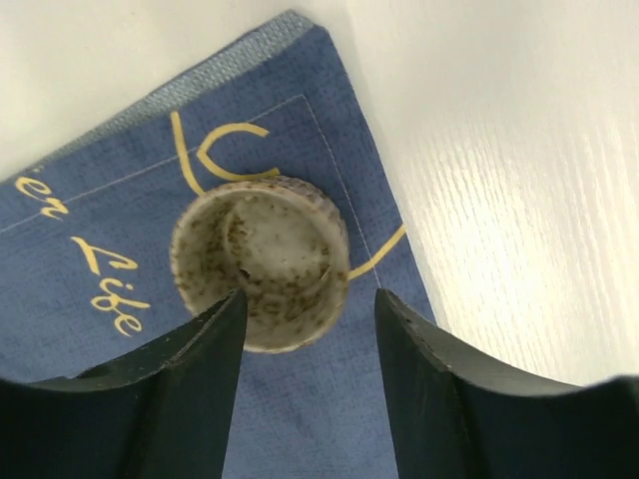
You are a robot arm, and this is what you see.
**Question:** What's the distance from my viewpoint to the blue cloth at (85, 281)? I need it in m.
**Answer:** The blue cloth at (85, 281) sits about 0.211m away.

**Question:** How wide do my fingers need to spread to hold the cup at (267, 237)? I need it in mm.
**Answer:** About 69mm, judging by the image.

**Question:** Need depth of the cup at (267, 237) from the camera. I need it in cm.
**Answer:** The camera is 17.7cm from the cup at (267, 237).

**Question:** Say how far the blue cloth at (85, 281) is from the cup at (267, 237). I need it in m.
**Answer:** ~0.112m

